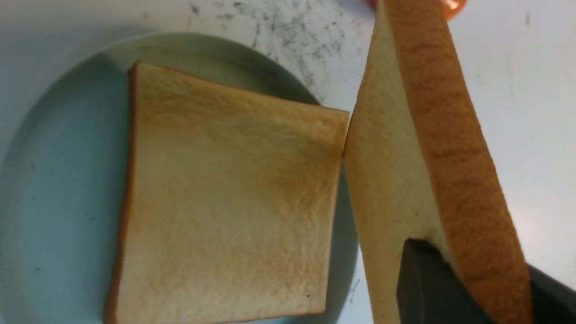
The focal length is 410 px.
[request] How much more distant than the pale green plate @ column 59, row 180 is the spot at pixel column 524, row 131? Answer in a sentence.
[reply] The offset in depth of the spot at pixel column 524, row 131 relative to the pale green plate @ column 59, row 180 is 14.7 inches.
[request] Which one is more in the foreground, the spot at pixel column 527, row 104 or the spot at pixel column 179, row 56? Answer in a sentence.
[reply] The nearer to the camera, of the spot at pixel column 527, row 104 and the spot at pixel column 179, row 56, is the spot at pixel column 179, row 56.
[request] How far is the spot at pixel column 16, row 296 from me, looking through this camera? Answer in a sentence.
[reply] The distance between the lens and the spot at pixel column 16, row 296 is 6.1 inches.
